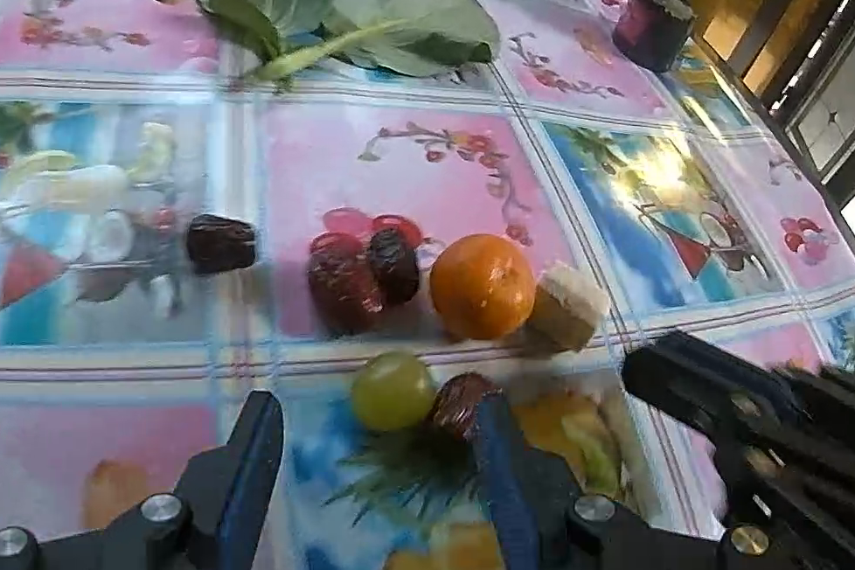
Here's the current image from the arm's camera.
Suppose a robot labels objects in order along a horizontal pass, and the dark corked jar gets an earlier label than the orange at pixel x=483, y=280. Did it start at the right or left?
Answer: right
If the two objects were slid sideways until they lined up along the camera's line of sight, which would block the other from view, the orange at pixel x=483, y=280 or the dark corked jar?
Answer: the orange
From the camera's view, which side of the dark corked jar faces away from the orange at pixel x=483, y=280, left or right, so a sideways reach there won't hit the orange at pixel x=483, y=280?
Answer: right
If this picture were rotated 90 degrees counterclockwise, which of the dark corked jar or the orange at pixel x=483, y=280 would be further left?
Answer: the dark corked jar
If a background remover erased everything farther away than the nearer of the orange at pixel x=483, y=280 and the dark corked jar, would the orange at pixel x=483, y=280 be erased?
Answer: no
